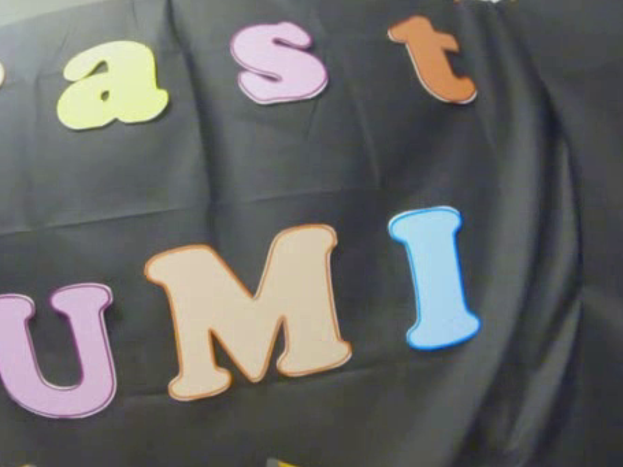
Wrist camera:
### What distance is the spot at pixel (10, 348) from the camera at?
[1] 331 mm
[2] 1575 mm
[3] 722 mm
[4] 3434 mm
3

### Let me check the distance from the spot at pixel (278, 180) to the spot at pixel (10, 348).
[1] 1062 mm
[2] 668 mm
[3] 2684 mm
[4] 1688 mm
2

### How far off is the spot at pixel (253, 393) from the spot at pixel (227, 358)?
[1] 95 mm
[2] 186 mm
1

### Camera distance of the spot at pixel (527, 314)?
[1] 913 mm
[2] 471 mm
1

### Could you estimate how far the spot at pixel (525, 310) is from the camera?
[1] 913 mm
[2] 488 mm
1

